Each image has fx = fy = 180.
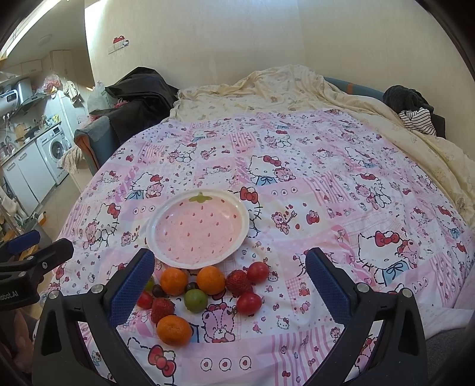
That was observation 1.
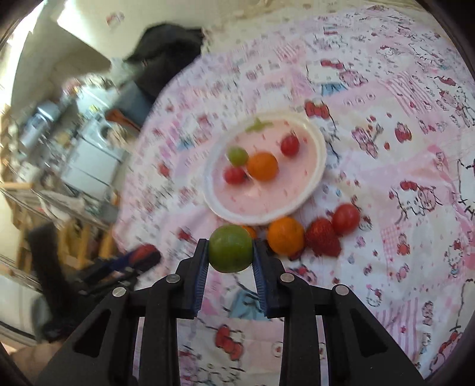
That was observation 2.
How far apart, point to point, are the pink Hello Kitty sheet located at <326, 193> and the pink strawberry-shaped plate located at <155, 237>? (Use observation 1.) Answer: about 35.6 centimetres
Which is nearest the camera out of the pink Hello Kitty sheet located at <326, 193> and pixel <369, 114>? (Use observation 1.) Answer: the pink Hello Kitty sheet located at <326, 193>
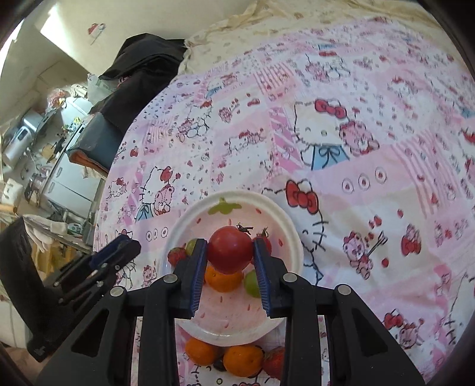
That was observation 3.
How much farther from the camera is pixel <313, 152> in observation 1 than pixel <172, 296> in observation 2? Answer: 42.7 centimetres
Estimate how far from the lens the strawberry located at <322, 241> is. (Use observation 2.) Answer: about 16.1 centimetres
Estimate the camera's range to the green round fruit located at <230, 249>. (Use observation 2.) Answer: about 11.2 centimetres
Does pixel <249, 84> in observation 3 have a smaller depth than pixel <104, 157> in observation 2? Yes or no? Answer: yes
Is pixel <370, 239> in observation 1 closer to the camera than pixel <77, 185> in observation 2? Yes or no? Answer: yes
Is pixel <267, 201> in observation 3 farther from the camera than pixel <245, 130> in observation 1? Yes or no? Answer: no
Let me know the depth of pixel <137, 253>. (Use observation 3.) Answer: about 16.7 centimetres
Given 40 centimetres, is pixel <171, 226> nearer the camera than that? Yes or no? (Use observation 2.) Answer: yes
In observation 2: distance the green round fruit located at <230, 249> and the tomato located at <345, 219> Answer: about 12.6 centimetres
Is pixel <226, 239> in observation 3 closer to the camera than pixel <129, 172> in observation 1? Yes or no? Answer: yes
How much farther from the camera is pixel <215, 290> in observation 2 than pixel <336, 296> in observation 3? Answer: 14.1 centimetres
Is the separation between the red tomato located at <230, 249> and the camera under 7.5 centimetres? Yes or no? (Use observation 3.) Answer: no
